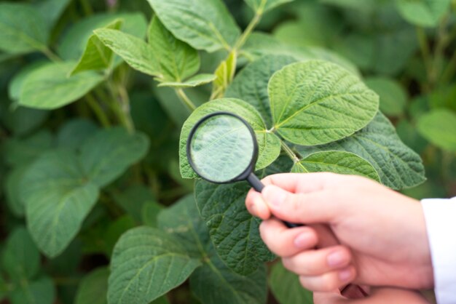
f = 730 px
### Does the magnifying glass fit in 2.2 centimetres of space side to side? Yes or no?
no

### Quick question, how long is the magnifying glass? A rough figure will do.
roughly 7 centimetres

### Determine whether the magnifying glass rim is narrower than 6 centimetres. Yes or no?
yes

### How big is the magnifying glass handle at column 260, row 188 along its longest side? A rough figure will do.
roughly 3 centimetres

